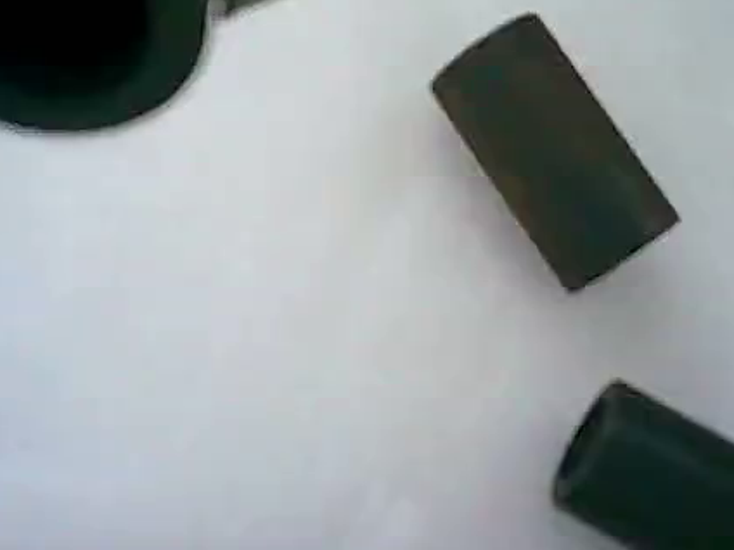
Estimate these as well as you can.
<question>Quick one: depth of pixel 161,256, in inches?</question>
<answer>Depth: 10.0 in.</answer>
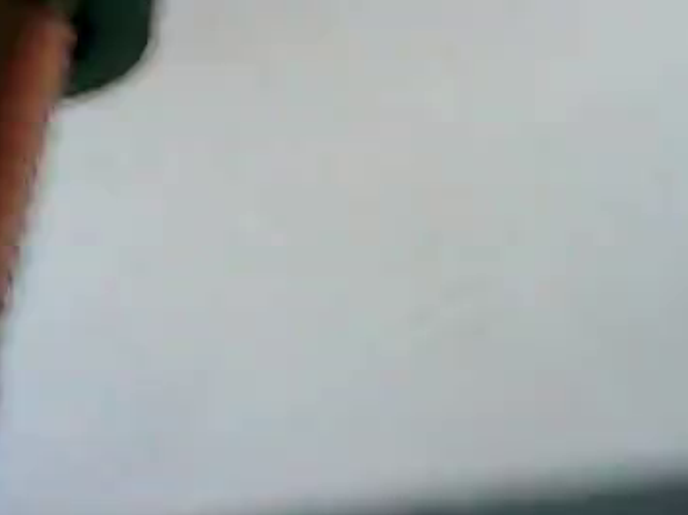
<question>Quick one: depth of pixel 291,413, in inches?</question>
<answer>Depth: 8.6 in.</answer>
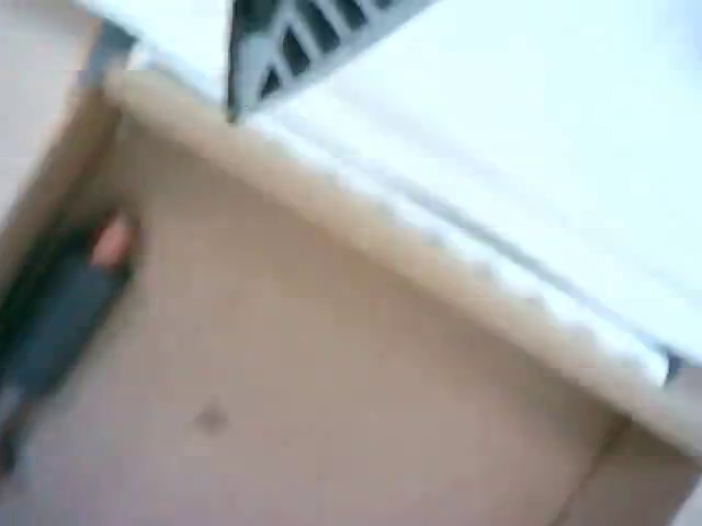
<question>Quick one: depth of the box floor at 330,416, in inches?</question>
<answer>Depth: 10.3 in.</answer>
